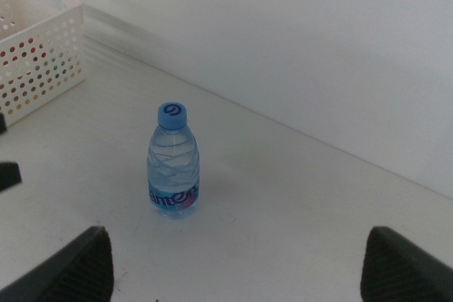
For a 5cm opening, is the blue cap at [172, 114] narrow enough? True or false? True
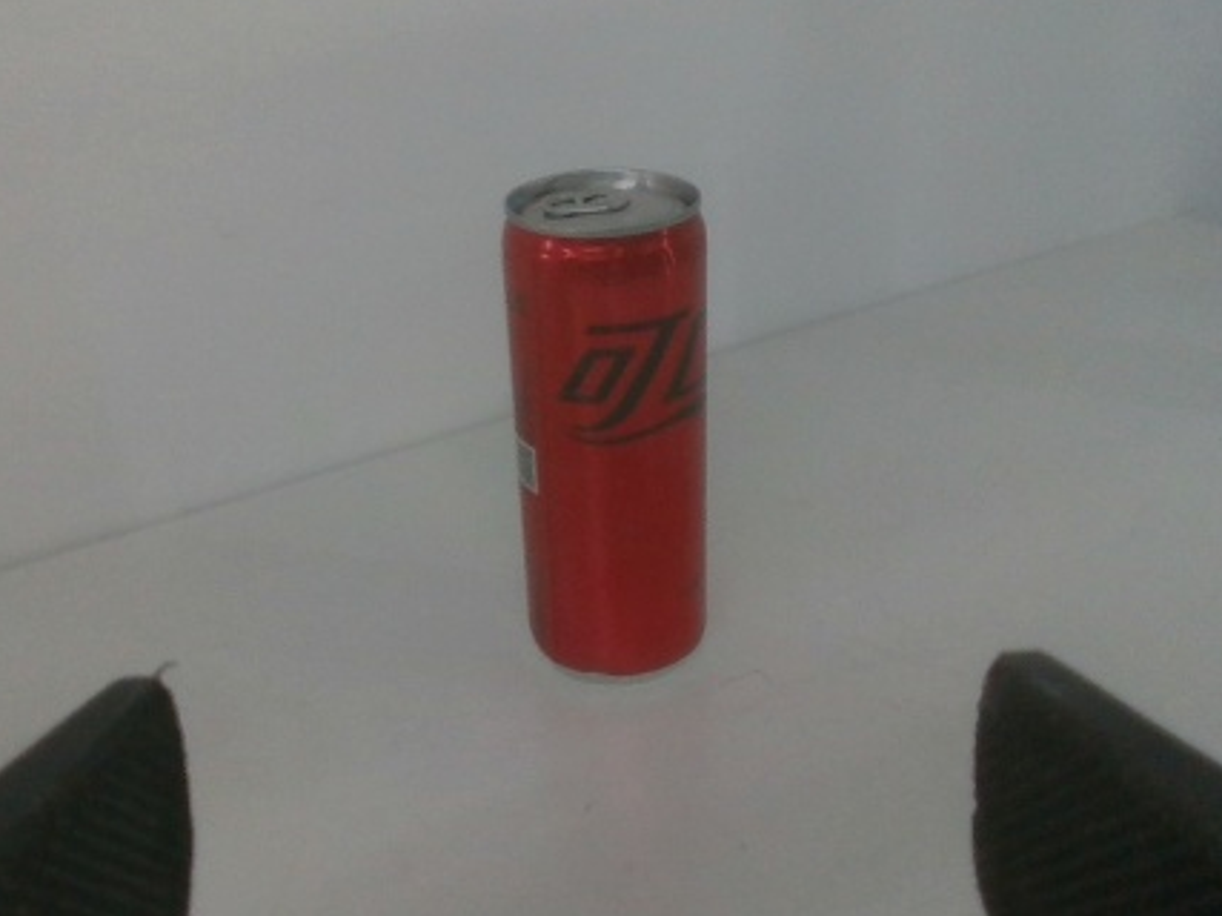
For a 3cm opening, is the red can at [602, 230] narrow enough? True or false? False
